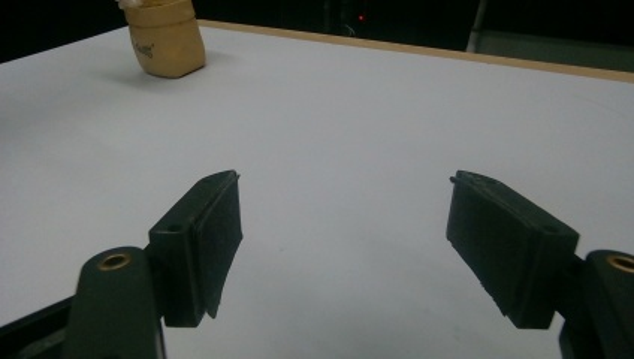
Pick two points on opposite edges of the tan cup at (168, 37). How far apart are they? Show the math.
Physical span: about 7.6 cm
Opposite edges: (133, 47), (198, 29)
Span in pixels = sqrt((198 - 133)^2 + (47 - 29)^2) = 67 px
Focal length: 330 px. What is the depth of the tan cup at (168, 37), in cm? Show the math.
Distance from the camera = focal length * physical span / span in pixels = 330 * 7.6 / 67 = 37.4 cm
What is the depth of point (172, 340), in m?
0.141
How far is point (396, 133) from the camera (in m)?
0.263
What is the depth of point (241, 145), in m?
0.260
